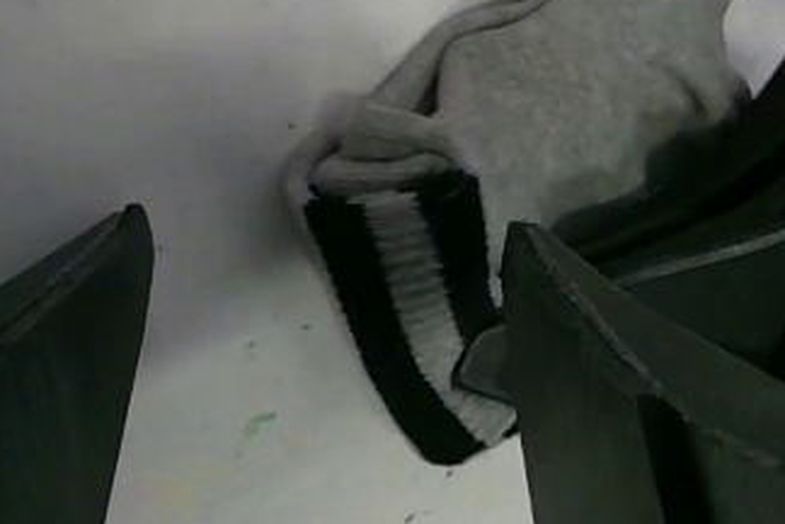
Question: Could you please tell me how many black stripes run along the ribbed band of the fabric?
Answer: There are two black stripes on the ribbed band.

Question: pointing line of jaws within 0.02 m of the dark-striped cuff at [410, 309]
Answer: No.

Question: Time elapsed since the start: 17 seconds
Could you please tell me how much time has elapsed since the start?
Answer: 17 seconds have elapsed since the start.

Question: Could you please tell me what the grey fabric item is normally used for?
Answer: It looks like a piece of clothing, which is normally worn on the body.

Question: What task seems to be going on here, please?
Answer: Handling a garment

